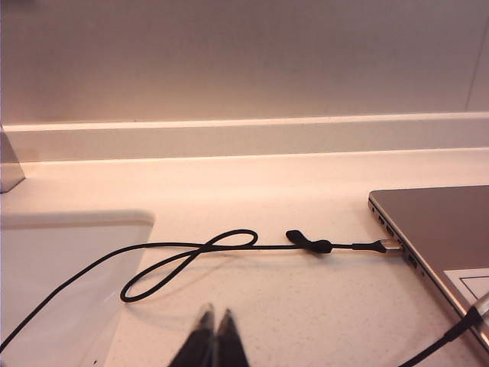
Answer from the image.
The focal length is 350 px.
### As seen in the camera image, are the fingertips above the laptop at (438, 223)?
no

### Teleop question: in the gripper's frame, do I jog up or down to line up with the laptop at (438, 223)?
down

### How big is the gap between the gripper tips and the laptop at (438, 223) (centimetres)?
27.8

